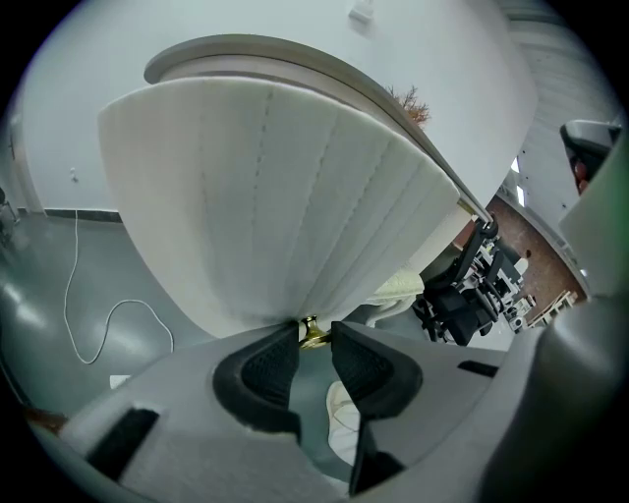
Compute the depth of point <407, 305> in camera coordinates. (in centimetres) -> around 53.3 cm
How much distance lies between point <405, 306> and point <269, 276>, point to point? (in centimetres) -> around 64.4 cm
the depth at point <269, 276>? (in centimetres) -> around 8.9 cm
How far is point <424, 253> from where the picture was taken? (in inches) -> around 23.3 in
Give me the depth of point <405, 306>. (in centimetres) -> around 53.9 cm
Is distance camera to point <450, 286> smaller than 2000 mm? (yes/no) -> yes
